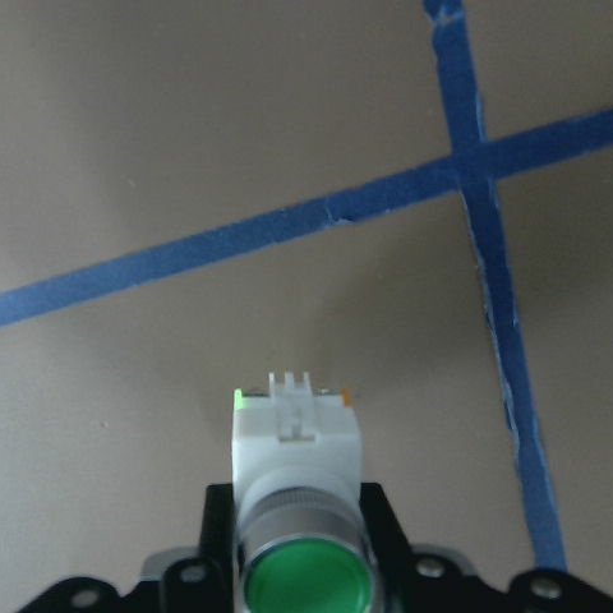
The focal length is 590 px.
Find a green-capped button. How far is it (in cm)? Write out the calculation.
Location: (307, 575)
Endpoints: (249, 575), (369, 575)
Size in the image = 369 - 249 = 120 px
Real size: about 2.4 cm
Distance = focal length * real size / size in the image = 590 * 2.4 / 120 = 11.8 cm
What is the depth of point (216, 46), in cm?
16.0
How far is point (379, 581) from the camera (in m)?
0.13
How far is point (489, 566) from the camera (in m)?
0.21
